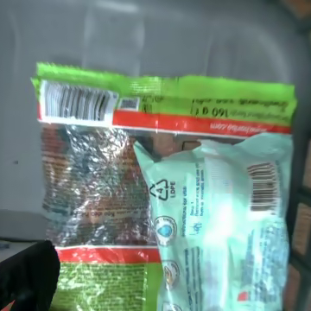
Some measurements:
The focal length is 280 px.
Query: On the wrist camera, does the arm need to shift up or down to be pointed dead at the long barcode at (78, 104)?
Result: up
Query: What is the Euclidean distance from the gripper fingertips to the green packet at (95, 182)?
Result: 0.084 m
Query: If the hand keeps moving straight where it points, how far until the fingertips are level with the long barcode at (78, 104)?
Result: 0.077 m
Query: Find the left/right offset of the long barcode at (78, 104) relative to the tips of the gripper.
Result: left by 0.064 m
